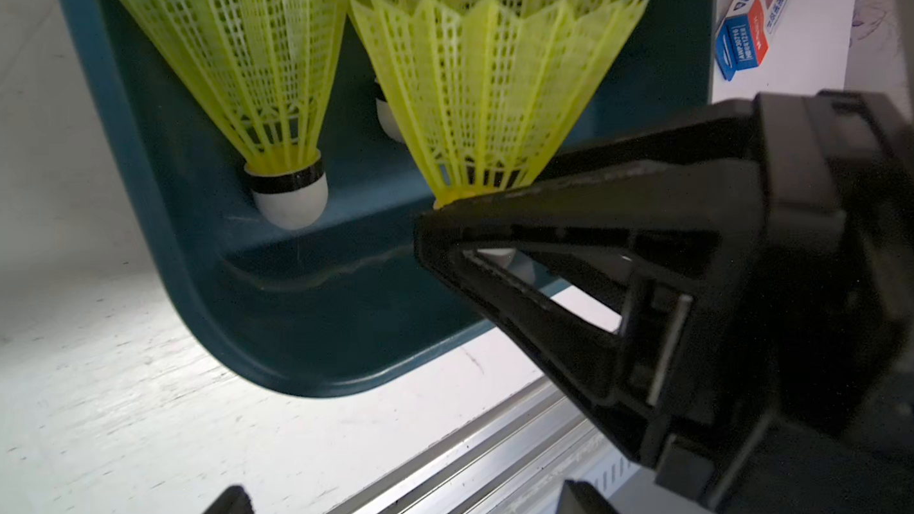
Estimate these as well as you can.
(1) Could the fingertips reach the box at (747, 30) by traveling at most 0.95 metres in a straight line? Answer yes or no.
Solution: Yes
(2) Imagine someone sliding the shuttlecock at (490, 65) over to the box at (747, 30). Right or left, in the image?
Solution: right
(3) Which vertical direction in the image should the gripper move in to avoid contact with the shuttlecock at (490, 65)?
Solution: down
